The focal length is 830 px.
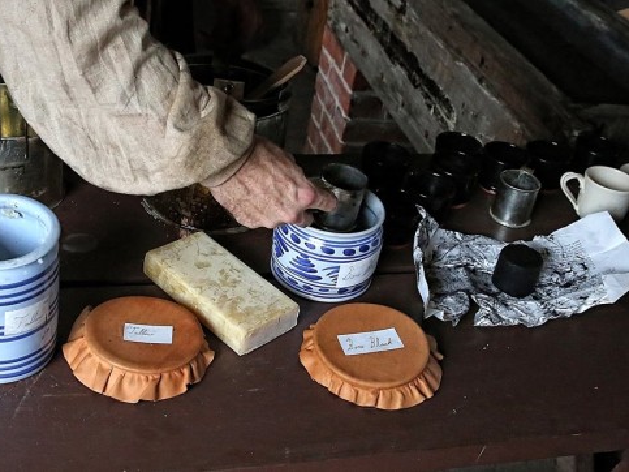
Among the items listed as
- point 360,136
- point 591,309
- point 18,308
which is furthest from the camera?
point 360,136

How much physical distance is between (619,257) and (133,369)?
635 millimetres

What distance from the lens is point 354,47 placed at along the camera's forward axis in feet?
7.76

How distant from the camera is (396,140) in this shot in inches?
102

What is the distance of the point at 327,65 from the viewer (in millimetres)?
2719

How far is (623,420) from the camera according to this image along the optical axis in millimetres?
860

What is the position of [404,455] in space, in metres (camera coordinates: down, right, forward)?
(0.21, 0.08, 0.79)

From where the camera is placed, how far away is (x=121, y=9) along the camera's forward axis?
745mm

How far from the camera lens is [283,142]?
1.13 meters

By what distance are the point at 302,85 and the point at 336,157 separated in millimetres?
2363

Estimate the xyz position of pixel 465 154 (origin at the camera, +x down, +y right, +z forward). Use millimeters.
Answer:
(-117, 217, 1205)

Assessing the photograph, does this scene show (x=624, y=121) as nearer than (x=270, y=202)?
No

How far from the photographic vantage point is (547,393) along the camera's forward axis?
2.87ft

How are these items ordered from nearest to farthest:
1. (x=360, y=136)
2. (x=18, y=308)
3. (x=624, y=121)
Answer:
(x=18, y=308) < (x=624, y=121) < (x=360, y=136)

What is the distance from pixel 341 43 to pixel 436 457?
1853 millimetres

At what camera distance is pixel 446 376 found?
2.87 feet

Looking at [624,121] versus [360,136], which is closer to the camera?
[624,121]

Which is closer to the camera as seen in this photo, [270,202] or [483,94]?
[270,202]

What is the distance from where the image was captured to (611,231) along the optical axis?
3.61 ft

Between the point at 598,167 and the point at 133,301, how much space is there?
0.73 m

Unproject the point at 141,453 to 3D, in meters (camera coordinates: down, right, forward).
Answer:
(0.19, -0.15, 0.73)

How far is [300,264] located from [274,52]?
2980 mm

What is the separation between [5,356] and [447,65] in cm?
126
